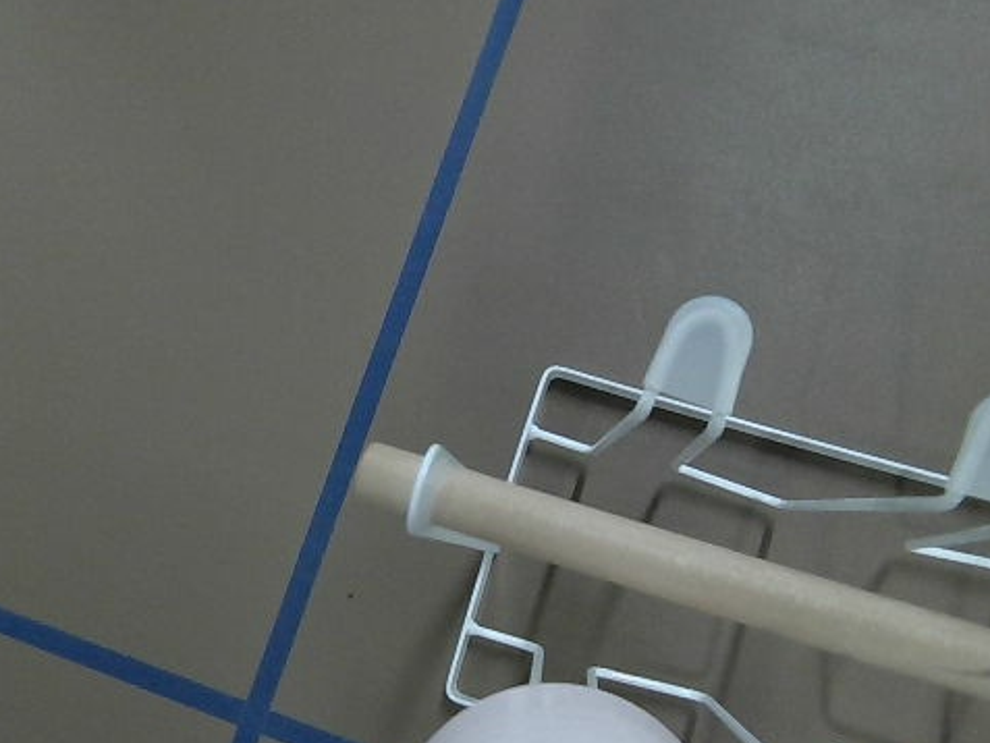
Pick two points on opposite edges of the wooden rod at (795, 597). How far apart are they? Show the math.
Physical size ~ 1.3 cm
Edge pixels: (784, 633), (803, 574)
Apparent size = sqrt((803 - 784)**2 + (633 - 574)**2) = 62 px
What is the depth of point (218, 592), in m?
0.38
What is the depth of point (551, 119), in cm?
39.2
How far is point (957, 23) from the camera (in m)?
0.38
